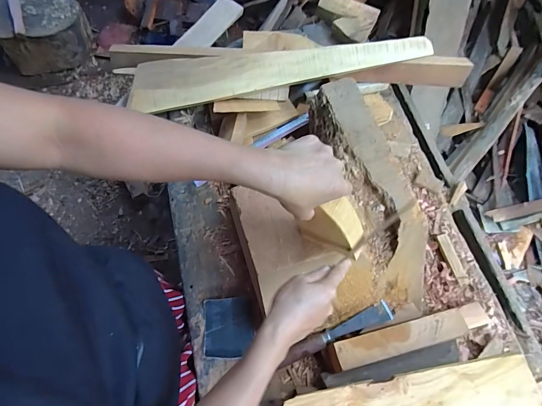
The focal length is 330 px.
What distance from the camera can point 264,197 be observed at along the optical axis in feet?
1.980

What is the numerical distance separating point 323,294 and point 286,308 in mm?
55

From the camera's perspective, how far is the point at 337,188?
39.4cm

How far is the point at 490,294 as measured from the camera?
2.465ft

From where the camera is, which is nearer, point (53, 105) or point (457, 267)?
point (53, 105)

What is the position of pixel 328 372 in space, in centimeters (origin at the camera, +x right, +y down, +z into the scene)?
(10.5, 31.9, 63.8)

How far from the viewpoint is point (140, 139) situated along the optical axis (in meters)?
0.288

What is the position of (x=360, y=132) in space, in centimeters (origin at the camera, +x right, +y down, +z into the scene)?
(17.2, -13.8, 66.9)

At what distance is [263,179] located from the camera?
0.328m

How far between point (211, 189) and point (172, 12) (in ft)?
4.386

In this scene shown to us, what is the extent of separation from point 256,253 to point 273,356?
0.727 feet

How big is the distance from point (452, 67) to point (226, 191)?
2.091 feet

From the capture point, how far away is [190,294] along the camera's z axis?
2.244ft

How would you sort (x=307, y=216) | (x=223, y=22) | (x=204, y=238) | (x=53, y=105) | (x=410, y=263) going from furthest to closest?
1. (x=223, y=22)
2. (x=204, y=238)
3. (x=410, y=263)
4. (x=307, y=216)
5. (x=53, y=105)

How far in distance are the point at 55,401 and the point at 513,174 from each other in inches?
73.71

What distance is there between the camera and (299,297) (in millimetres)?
406

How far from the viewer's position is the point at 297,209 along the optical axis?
1.223 ft

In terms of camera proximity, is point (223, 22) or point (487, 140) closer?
point (223, 22)

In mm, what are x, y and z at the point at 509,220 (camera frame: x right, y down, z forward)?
(921, 71, 1387)

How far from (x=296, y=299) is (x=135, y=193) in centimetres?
115.3

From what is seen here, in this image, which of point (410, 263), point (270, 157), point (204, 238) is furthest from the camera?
point (204, 238)

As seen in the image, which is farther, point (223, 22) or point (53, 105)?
point (223, 22)

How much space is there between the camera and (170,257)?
133.1cm
